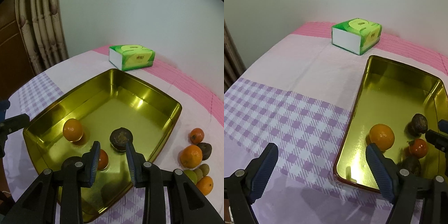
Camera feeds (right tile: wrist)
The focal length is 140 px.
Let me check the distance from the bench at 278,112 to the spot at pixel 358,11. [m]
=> approximately 0.463 meters
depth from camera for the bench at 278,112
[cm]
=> approximately 23.0 centimeters
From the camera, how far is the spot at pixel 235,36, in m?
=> approximately 0.665 meters
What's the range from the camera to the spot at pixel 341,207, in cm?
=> approximately 15.2 centimeters
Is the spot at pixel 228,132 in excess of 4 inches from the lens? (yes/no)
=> yes
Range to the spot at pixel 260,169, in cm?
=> approximately 7.3 centimeters
